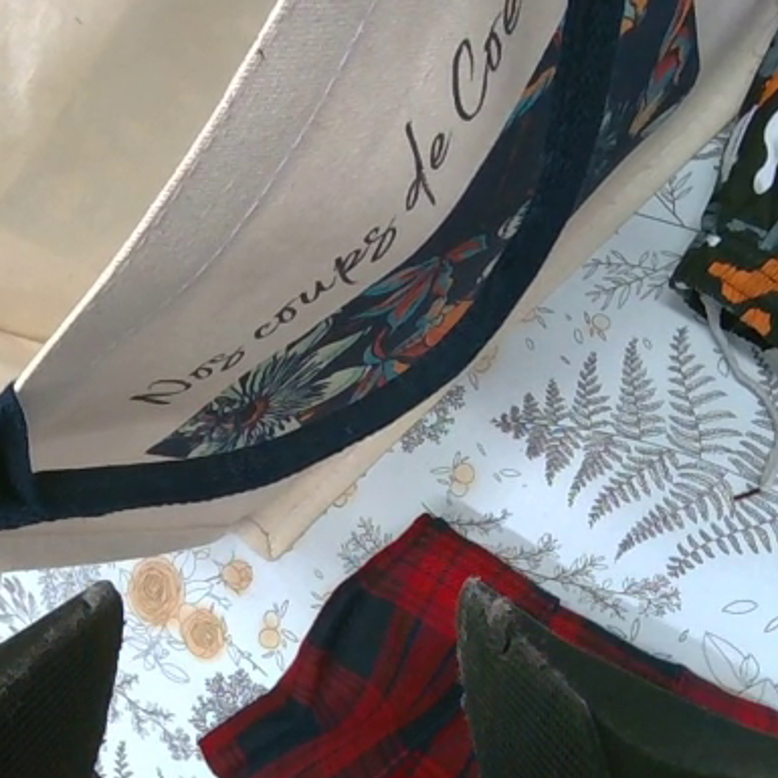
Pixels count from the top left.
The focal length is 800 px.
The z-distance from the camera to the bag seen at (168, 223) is 0.156 meters.
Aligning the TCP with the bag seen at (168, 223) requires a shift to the left.
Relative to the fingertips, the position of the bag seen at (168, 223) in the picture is higher.
